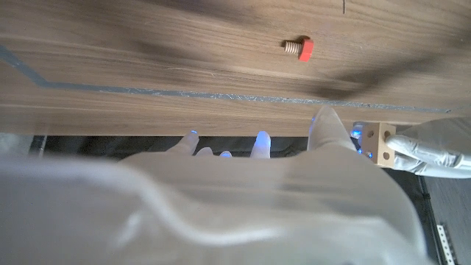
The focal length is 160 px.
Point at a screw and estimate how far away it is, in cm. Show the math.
Pixel: (302, 48)
Opposite edges: (285, 43), (311, 52)
Apparent size = √((311 − 285)² + (52 − 43)²) = 28 px
True size ≈ 3.4 cm
Distance = focal length × true size ÷ apparent size = 160 × 3.4 ÷ 28 = 19.4 cm
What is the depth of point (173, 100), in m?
0.324
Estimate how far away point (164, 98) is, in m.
0.314
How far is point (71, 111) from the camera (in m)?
0.330
